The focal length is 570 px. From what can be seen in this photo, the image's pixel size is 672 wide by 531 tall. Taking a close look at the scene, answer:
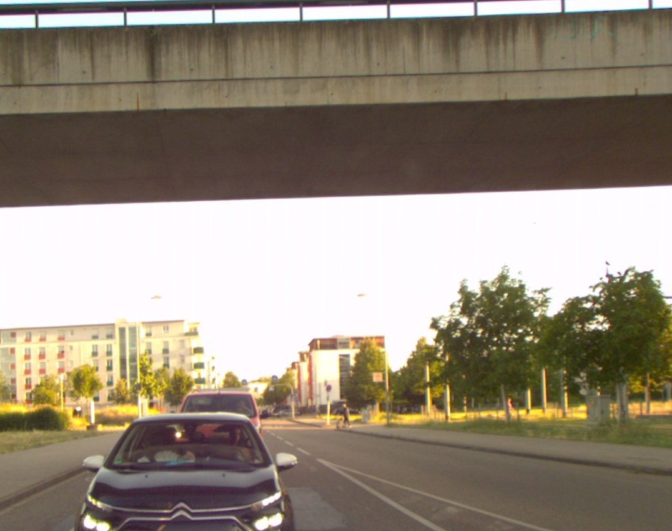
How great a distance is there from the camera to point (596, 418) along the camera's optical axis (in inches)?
1055

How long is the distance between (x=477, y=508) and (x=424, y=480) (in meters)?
3.27

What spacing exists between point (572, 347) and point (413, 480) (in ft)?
39.3

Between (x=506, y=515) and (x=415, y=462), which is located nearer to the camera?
(x=506, y=515)

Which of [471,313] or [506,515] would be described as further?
[471,313]

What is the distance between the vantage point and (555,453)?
17003 millimetres

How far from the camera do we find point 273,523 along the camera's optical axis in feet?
12.8

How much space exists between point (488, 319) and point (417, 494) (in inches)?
794

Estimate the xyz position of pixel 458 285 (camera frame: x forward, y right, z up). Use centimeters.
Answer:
(3090, 596, -122)

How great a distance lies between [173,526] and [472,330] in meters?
26.9

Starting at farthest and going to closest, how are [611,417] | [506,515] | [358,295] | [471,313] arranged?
[358,295]
[471,313]
[611,417]
[506,515]

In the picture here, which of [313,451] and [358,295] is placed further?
[358,295]

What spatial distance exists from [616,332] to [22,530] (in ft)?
65.6

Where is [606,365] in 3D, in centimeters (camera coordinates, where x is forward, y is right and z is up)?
(2207, 948, -373)

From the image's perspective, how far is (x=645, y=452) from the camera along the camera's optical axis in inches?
648

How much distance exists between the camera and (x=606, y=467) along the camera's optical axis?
1375 centimetres

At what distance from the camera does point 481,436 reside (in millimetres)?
23951

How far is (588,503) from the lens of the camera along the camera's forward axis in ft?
30.4

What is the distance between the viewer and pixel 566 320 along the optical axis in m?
21.7

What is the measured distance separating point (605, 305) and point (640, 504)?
14.3 meters

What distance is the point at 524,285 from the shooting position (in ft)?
98.7

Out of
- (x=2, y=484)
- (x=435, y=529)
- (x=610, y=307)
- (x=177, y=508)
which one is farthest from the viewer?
(x=610, y=307)

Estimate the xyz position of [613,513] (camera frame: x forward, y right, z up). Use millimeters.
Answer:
(8423, 3991, -3597)
